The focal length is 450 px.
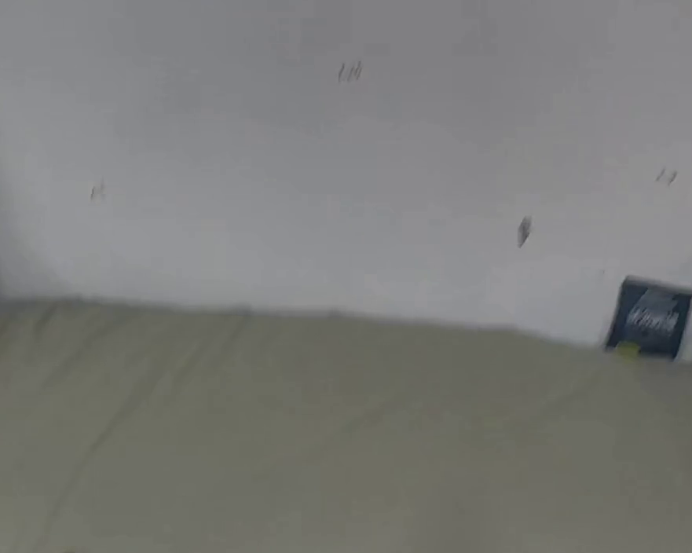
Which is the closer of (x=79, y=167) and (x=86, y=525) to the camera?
(x=86, y=525)

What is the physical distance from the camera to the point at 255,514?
41.9 cm

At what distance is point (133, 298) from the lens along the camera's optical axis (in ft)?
3.622

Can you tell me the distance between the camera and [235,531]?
39.7cm

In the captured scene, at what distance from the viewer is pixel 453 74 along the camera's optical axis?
0.770 meters

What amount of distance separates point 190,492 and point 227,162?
689 millimetres

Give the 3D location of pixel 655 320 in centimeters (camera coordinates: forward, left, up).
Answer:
(80.5, -65.4, -5.2)

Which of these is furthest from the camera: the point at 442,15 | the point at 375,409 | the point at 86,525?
the point at 442,15

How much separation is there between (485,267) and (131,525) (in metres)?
0.760

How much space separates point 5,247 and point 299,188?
1020mm

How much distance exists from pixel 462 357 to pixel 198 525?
50.3 cm

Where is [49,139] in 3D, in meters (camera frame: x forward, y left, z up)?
(1.002, 0.761, 0.413)

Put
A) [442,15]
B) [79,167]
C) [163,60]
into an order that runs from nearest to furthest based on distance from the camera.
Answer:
1. [442,15]
2. [163,60]
3. [79,167]

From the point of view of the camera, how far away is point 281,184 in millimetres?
917

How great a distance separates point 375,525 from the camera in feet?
1.331

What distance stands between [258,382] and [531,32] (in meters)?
0.773

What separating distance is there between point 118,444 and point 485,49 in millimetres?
877

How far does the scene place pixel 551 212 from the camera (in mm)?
809

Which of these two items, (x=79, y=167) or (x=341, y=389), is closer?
(x=341, y=389)

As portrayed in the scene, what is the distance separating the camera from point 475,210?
846mm

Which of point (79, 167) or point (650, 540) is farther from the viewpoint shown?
point (79, 167)

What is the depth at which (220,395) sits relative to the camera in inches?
24.96

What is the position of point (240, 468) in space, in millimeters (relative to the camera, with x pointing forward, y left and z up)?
(485, 127, -225)
